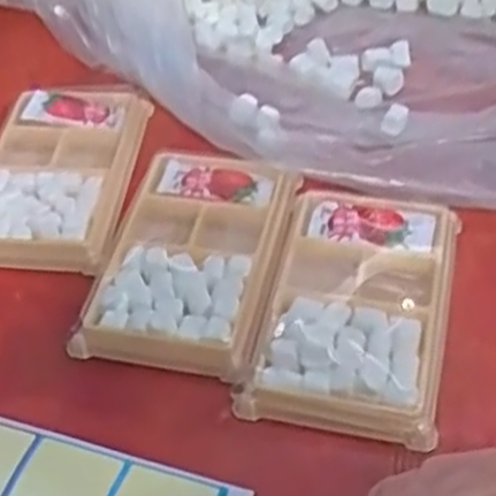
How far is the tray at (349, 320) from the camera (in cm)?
38.1
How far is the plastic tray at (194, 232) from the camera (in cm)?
40.9
